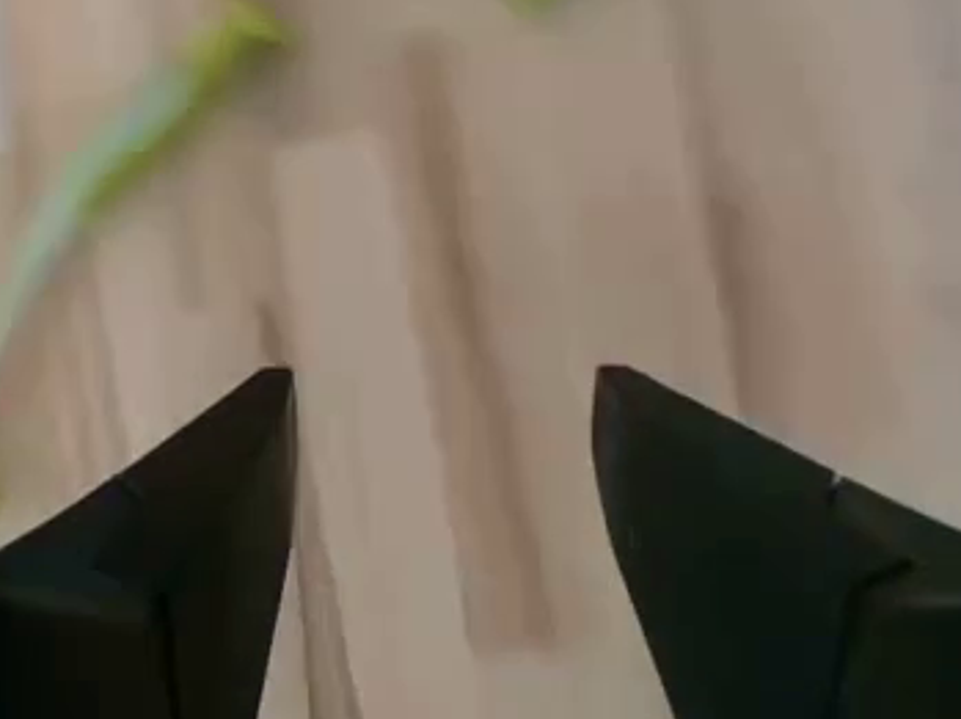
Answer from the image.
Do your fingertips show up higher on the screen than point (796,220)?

No.

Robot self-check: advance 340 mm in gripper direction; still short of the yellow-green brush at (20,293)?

No.

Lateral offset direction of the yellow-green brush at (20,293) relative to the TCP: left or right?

Left.

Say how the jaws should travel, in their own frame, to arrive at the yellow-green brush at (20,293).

Left by 134 mm, down by 63 mm, forward by 193 mm.

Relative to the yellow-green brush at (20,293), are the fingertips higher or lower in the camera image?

Lower.

